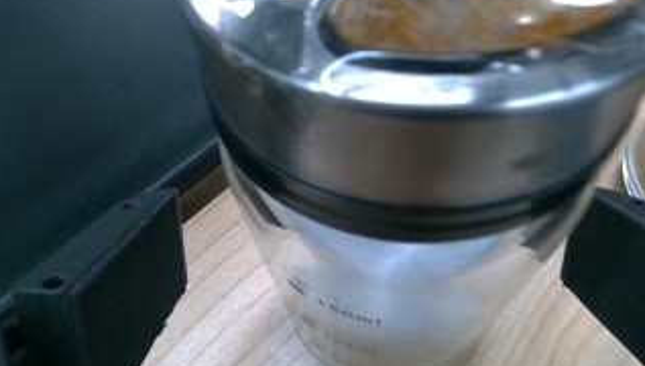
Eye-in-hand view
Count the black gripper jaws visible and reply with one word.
Two

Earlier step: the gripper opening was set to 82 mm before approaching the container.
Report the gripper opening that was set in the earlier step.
82 mm

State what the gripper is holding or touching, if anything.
It does not appear to be gripping anything, with its open jaws on either side of a clear container with a metal top.

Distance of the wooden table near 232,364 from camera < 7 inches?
yes

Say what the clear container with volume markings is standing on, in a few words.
On a light wood-grain surface

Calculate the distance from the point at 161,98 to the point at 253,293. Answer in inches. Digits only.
2.8

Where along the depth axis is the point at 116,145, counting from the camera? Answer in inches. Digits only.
5.0

